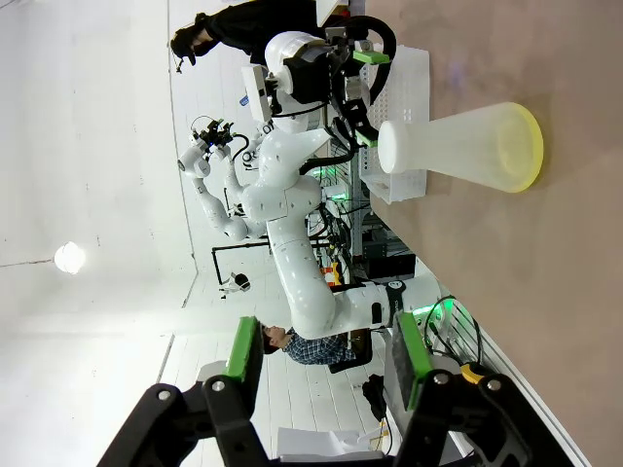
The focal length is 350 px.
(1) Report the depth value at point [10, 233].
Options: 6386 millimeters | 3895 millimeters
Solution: 3895 millimeters
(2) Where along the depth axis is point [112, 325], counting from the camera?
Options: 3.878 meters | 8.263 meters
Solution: 3.878 meters
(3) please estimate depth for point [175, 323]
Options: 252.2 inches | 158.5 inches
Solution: 158.5 inches
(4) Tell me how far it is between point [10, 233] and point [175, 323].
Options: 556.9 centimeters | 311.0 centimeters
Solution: 311.0 centimeters
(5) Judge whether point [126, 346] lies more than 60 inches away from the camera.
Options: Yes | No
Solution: Yes
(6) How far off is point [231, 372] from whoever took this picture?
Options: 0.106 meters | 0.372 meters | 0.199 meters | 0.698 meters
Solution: 0.106 meters
